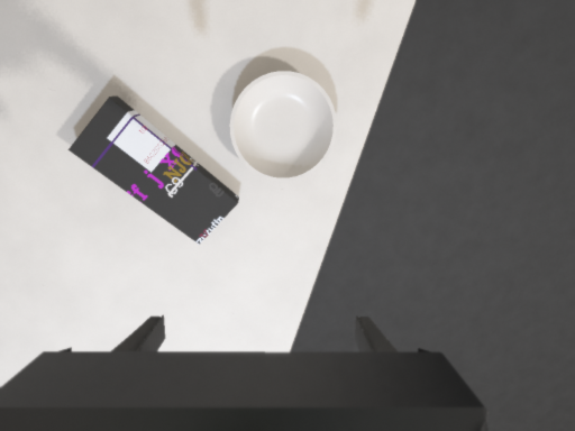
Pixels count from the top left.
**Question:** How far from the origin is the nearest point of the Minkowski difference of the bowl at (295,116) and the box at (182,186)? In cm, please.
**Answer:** 2.8

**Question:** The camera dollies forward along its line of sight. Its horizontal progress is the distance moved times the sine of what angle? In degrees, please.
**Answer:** 23

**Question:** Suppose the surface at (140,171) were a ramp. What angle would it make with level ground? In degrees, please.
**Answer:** 0

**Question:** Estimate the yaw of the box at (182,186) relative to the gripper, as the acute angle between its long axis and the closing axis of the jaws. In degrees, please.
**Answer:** 43

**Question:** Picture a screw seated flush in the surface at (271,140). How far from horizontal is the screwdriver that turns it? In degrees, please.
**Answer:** 90

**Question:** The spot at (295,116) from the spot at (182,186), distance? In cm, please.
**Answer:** 11.1

